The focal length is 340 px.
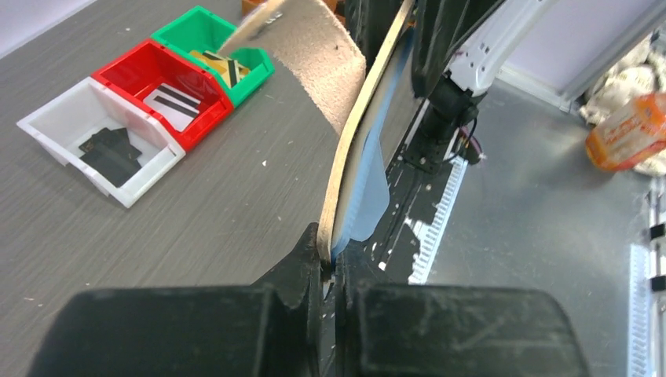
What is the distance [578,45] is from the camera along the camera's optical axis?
72.3 cm

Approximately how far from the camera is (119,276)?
469 mm

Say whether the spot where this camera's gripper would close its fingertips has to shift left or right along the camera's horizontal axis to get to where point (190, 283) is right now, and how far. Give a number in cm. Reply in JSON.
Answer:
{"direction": "left", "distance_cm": 20.0}

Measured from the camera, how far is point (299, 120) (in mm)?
646

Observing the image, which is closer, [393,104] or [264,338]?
[264,338]

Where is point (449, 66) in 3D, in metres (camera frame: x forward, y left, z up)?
(0.546, -0.189, 0.201)

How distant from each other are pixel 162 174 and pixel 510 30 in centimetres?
54.9

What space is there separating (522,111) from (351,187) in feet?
2.624

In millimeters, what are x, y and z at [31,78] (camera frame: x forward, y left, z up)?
(593, 531, 199)

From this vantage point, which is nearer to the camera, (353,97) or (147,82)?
(353,97)

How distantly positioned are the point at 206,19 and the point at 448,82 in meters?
0.461

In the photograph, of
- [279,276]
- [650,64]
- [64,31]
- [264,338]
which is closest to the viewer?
[264,338]

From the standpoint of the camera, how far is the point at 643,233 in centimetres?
65.4

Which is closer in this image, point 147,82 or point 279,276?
point 279,276

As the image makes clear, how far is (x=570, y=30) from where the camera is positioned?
2.316ft

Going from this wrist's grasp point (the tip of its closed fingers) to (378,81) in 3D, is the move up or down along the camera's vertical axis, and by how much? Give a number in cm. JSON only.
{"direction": "up", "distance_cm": 5.2}

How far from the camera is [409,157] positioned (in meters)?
0.642

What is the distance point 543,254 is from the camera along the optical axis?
23.41 inches

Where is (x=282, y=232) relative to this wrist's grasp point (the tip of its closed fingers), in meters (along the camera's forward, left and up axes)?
(0.389, 0.077, -0.048)

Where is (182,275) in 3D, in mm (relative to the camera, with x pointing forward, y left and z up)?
(483, 215, -121)

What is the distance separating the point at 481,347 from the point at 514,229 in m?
0.661

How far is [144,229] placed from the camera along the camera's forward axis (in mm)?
504

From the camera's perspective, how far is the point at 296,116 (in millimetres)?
649

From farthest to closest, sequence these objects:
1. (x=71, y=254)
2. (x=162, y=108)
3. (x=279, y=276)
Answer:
(x=162, y=108)
(x=71, y=254)
(x=279, y=276)

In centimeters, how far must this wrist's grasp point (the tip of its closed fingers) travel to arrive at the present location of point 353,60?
7.4

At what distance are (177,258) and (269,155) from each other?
0.225m

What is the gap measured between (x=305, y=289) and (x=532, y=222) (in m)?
0.661
